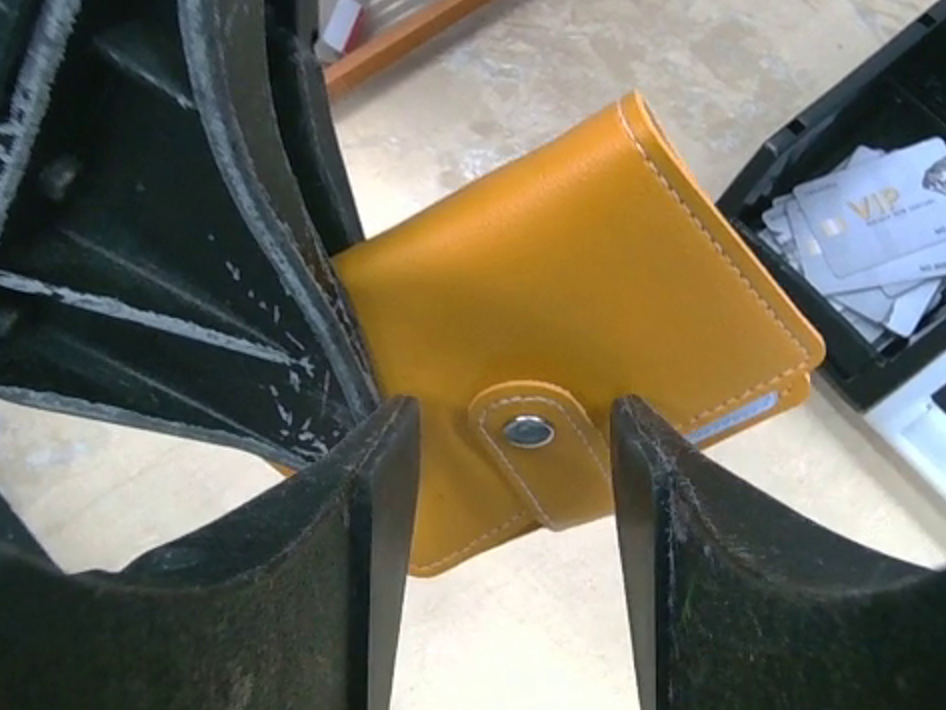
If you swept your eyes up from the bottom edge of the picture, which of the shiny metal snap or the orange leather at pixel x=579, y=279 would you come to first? the shiny metal snap
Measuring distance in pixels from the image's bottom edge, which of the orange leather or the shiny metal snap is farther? the orange leather
